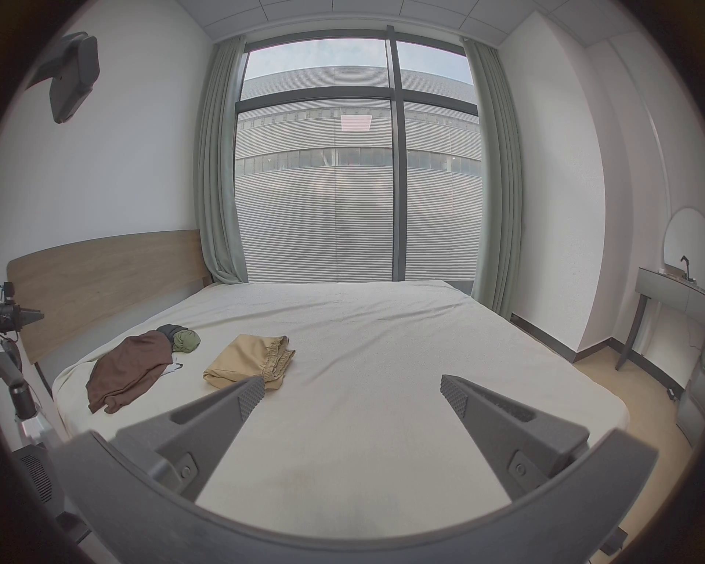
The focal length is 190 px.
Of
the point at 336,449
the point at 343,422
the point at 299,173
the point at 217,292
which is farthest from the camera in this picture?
the point at 299,173

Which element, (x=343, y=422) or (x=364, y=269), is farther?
(x=364, y=269)

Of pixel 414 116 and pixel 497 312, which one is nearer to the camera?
pixel 414 116

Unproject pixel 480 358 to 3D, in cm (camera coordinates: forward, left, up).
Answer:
(52.8, -42.3, -25.1)

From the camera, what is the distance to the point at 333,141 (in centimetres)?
134.7

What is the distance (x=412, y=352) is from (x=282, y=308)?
677mm

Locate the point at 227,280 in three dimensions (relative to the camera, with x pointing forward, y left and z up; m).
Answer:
(1.384, 1.018, 0.014)

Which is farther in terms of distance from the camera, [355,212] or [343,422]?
[355,212]

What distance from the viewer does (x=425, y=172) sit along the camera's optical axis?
4.401ft

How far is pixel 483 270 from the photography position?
1.39m

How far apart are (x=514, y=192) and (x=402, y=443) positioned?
1.87 m

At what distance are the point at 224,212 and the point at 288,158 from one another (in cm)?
66.9

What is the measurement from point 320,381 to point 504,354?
2.024ft

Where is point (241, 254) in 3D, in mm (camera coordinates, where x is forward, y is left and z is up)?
(1430, 916, 232)

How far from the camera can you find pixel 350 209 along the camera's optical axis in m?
1.49

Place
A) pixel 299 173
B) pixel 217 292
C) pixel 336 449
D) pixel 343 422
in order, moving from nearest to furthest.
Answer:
1. pixel 336 449
2. pixel 343 422
3. pixel 217 292
4. pixel 299 173

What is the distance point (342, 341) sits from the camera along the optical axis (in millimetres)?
677

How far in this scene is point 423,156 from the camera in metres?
1.31

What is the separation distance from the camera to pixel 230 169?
1212 millimetres

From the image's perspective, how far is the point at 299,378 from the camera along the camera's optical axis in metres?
0.49

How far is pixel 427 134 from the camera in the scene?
127.4 cm

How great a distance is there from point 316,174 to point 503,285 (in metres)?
1.83

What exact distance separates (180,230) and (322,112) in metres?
1.48
